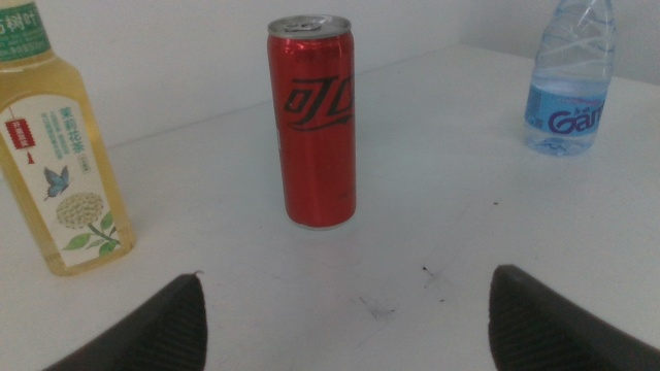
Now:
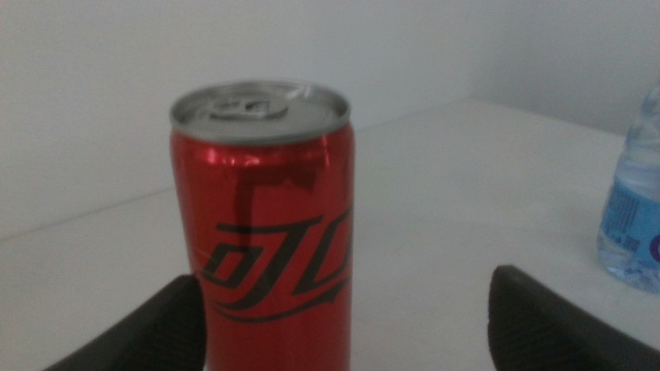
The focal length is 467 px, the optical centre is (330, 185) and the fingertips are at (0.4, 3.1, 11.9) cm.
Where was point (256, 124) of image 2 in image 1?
[307, 32]
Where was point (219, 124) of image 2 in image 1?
[290, 32]
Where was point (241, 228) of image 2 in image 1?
[302, 80]
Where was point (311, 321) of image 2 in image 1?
[335, 133]
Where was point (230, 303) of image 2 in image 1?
[297, 121]
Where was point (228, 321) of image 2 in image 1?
[295, 131]
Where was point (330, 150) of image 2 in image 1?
[341, 47]
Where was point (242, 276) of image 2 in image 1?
[303, 106]
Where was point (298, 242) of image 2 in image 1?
[328, 88]
